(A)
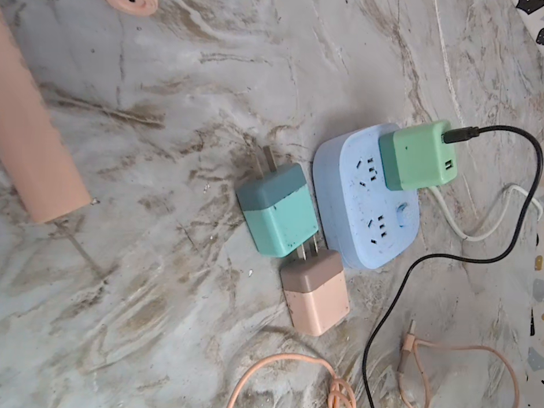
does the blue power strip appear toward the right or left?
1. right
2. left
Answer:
1. right
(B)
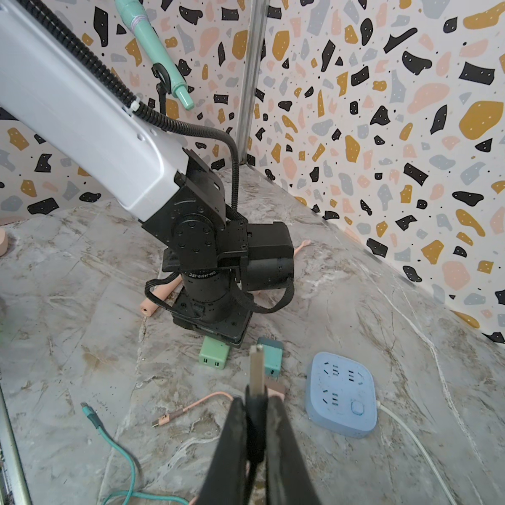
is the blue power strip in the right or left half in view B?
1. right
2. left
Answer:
1. right
